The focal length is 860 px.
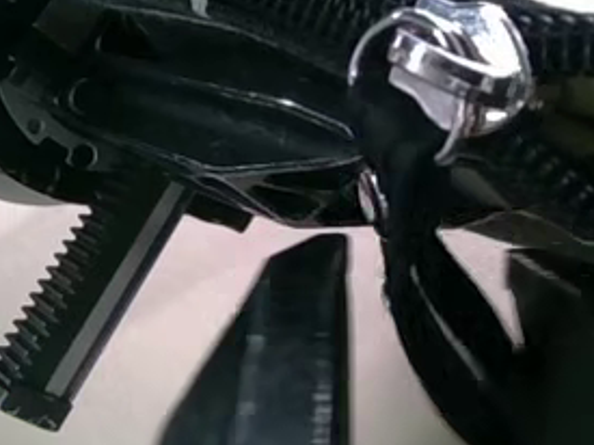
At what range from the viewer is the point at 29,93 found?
0.414 feet

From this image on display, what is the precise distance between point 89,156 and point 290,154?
0.05 metres

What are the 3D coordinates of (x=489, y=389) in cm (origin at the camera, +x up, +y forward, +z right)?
(-1.7, 8.5, 1.9)

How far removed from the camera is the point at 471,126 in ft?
0.20

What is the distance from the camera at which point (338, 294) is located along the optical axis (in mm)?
83

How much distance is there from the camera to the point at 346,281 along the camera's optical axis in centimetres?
8.7

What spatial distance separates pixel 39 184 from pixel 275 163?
5.5 cm

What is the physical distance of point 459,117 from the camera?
62 millimetres

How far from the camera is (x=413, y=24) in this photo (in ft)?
0.21

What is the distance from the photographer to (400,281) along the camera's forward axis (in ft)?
0.26

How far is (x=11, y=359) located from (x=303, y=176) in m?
0.06

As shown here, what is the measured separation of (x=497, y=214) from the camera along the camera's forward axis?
0.08 meters

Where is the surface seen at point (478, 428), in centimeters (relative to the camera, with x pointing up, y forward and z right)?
(-2.1, 8.7, 1.9)

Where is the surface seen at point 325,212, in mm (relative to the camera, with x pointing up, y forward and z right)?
(1, 102, 4)

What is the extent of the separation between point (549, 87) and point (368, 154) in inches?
0.67

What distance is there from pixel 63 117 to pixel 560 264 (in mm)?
77

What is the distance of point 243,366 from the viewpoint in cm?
7.1
